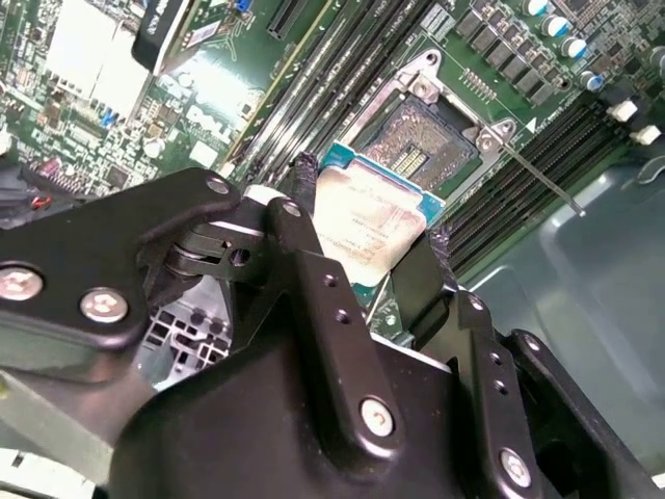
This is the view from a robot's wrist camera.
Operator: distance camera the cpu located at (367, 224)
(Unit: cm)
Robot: ~15 cm
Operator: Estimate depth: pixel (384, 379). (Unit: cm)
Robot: ~7 cm
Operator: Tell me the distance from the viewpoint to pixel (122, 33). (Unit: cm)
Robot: ~19 cm
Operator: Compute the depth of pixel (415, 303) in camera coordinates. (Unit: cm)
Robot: ~14 cm
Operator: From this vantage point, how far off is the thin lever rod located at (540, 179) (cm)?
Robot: ~23 cm
